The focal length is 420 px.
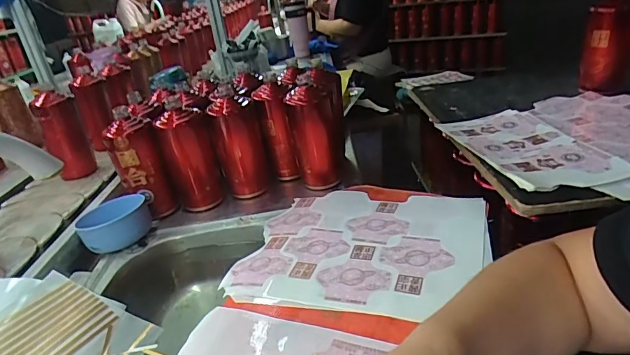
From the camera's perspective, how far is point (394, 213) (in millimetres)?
610

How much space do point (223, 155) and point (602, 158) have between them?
0.568 m

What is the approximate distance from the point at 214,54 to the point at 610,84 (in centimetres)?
98.6

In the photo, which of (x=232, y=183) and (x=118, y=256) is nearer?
(x=118, y=256)

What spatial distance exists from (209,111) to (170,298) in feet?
0.992

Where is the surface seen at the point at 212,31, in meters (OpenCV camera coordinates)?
(-0.297, -0.425, 1.209)

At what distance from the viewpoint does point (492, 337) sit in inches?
9.77

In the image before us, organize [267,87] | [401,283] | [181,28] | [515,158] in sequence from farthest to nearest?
[181,28] → [267,87] → [515,158] → [401,283]

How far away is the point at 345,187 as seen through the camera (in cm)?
71.7

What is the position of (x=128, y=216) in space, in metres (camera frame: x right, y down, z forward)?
(-0.281, 0.060, 0.628)

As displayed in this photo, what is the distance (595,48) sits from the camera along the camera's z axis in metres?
0.734

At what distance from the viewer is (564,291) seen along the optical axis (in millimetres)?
299

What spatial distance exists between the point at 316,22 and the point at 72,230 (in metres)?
1.057

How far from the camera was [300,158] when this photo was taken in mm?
708

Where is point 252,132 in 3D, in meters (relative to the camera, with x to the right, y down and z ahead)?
(-0.108, -0.078, 0.717)

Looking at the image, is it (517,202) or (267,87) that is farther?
(267,87)

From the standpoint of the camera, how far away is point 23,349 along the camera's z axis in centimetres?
46.0

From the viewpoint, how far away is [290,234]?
0.607m

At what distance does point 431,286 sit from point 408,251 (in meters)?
0.062

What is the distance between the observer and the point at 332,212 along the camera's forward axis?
0.645 m

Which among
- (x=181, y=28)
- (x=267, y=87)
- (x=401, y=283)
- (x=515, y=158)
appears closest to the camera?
(x=401, y=283)

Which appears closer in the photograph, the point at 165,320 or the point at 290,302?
the point at 290,302

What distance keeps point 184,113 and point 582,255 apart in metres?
0.548
